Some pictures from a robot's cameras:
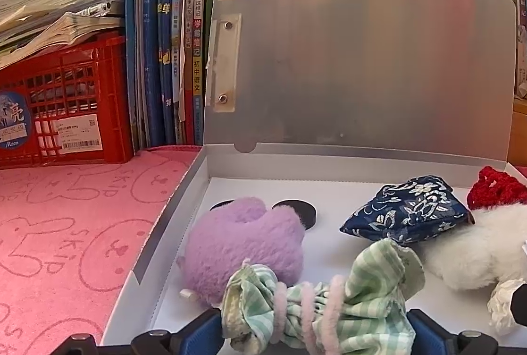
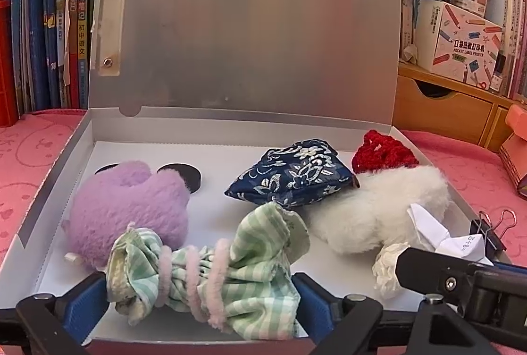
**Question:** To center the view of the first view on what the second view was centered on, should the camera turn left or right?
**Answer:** right

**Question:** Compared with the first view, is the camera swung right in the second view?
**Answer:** yes

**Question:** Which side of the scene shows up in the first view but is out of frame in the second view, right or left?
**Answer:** left

